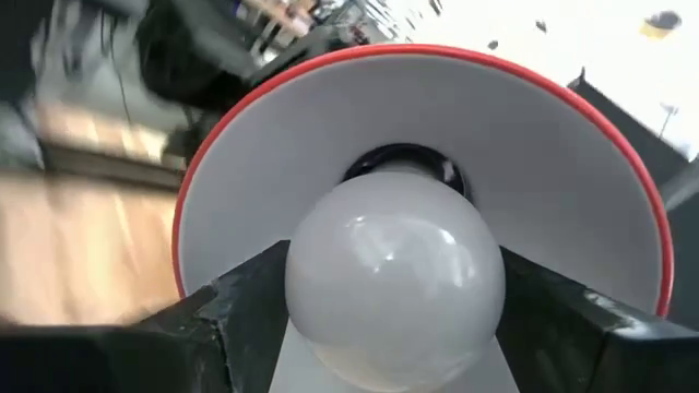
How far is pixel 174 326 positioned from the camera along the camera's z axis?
0.057 metres

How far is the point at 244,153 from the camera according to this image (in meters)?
0.110

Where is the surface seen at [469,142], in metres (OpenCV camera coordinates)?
(0.035, -0.017, 0.108)

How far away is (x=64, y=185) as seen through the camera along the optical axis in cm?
54.2

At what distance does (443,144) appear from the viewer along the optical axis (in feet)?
0.369

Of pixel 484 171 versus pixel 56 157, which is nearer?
pixel 484 171

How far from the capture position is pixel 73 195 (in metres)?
0.539

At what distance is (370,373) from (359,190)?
45 millimetres

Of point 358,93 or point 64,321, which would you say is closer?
point 358,93

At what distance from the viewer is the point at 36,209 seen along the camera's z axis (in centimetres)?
48.2

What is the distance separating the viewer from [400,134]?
4.47 inches

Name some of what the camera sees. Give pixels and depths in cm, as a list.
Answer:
- red lamp shade [262, 142]: 11.0 cm

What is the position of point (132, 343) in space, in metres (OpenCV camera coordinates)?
(-0.025, 0.016, 0.039)

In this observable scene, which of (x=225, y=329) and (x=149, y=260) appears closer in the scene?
(x=225, y=329)

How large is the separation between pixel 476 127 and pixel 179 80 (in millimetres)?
200

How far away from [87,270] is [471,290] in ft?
1.797

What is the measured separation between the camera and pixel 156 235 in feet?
1.932

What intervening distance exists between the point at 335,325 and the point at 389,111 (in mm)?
63
